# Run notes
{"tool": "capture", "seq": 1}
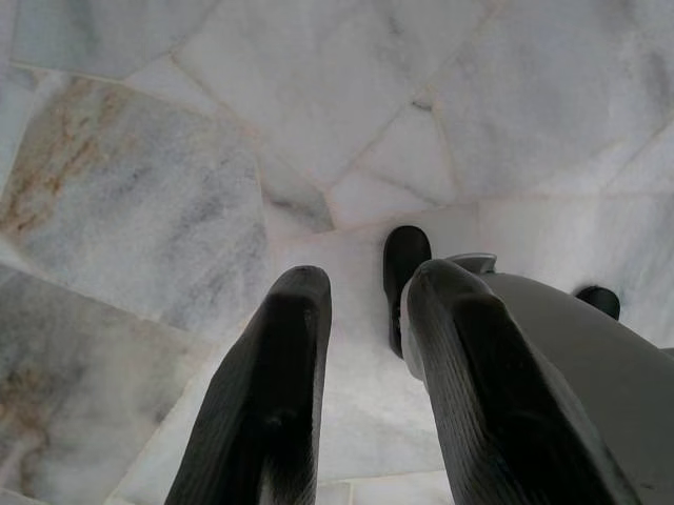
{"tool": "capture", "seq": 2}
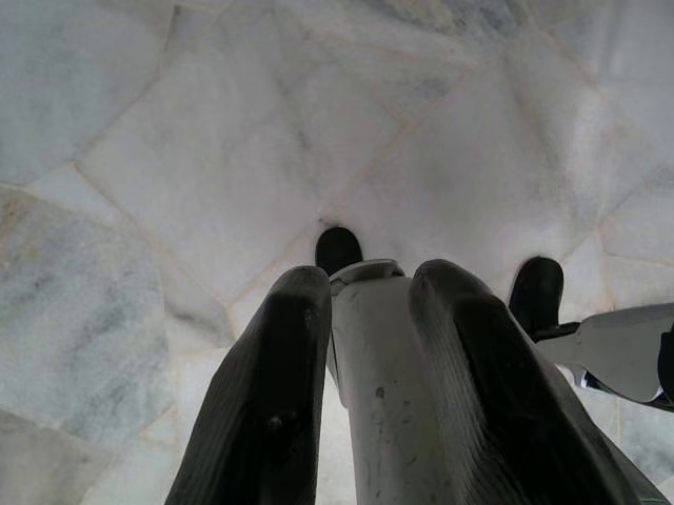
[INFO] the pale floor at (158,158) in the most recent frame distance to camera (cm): 64.0
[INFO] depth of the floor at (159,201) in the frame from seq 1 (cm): 66.0
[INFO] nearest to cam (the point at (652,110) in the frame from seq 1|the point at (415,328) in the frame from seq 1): point at (415,328) in the frame from seq 1
